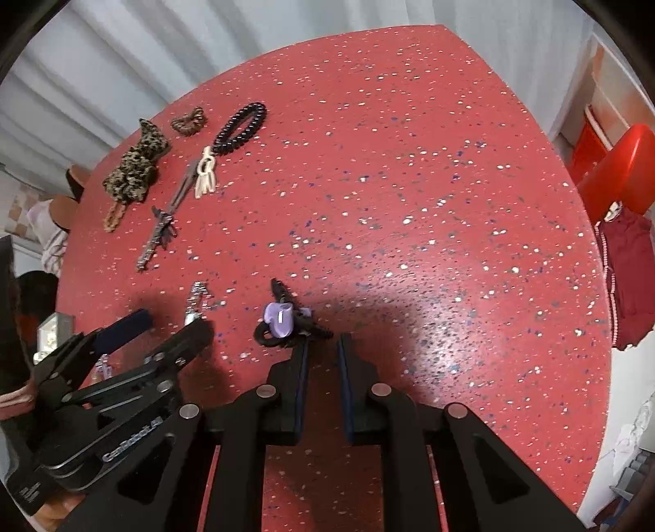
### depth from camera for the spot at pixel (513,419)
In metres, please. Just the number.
0.104

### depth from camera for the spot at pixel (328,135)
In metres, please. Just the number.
0.175

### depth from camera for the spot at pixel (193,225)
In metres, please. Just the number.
0.193

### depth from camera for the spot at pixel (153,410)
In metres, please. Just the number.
0.083

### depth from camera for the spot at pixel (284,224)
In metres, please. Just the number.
0.168

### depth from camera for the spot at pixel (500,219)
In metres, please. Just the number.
0.131

